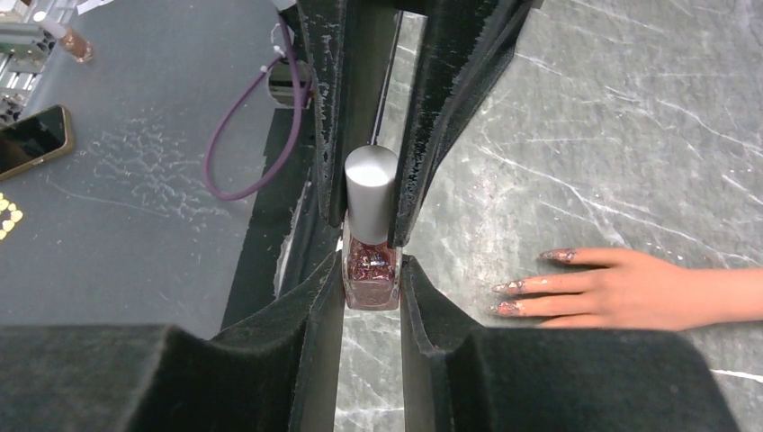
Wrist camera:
<question>Identify the small pink polish bottle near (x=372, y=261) and give its position relative to the camera as x, y, z in m, using the axes x forward, y left, z up.</question>
<answer>(0.128, 0.005, -0.015)</answer>
